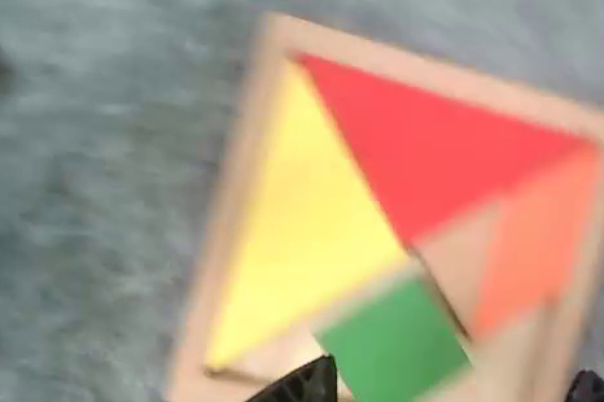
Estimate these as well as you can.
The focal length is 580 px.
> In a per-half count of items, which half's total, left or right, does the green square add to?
right
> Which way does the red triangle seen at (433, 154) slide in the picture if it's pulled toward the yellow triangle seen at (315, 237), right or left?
left
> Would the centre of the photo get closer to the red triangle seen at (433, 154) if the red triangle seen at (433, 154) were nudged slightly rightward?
no
